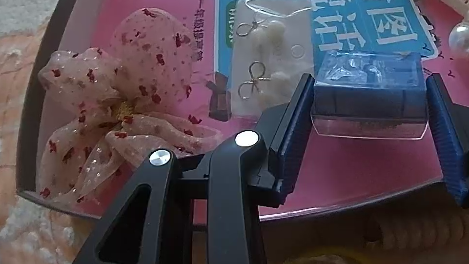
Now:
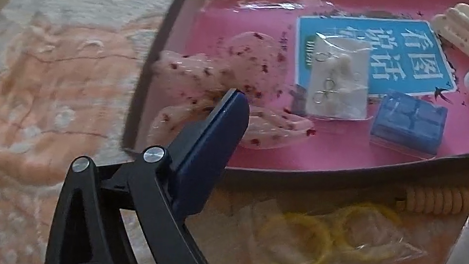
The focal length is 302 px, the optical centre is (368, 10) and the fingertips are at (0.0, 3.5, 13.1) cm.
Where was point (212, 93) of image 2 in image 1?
[105, 103]
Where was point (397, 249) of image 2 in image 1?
out of view
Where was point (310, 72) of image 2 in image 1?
[231, 53]
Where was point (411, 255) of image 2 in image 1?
out of view
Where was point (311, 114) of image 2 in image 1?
[238, 115]
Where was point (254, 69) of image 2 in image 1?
[149, 61]
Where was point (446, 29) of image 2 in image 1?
out of view
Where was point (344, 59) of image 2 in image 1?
[276, 28]
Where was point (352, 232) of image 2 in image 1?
out of view
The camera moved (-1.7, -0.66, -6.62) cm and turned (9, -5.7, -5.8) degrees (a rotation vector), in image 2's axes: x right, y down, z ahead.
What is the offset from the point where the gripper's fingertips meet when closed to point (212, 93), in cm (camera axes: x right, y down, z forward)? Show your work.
Same point in image 1: (105, 103)
Lens distortion: too large to triangulate
Depth by eye ≈ 15.7 cm
Right of the camera ≈ -9.3 cm
Down from the camera ≈ 5.0 cm
Offset = (right, down, depth) - fingertips = (-9.3, 5.0, 15.7) - (0.0, 3.5, 13.1) = (-9.3, 1.5, 2.6) cm
Would closing now pinch that exact spot? no
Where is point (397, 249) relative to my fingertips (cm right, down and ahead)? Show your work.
Same point in image 1: out of view, so can't triangulate
Depth by eye ≈ 11.3 cm
Right of the camera ≈ 1.4 cm
Down from the camera ≈ 11.7 cm
Offset = (right, down, depth) - fingertips = (1.4, 11.7, 11.3) - (0.0, 3.5, 13.1) = (1.4, 8.2, -1.8) cm
Would closing now pinch that exact spot? no
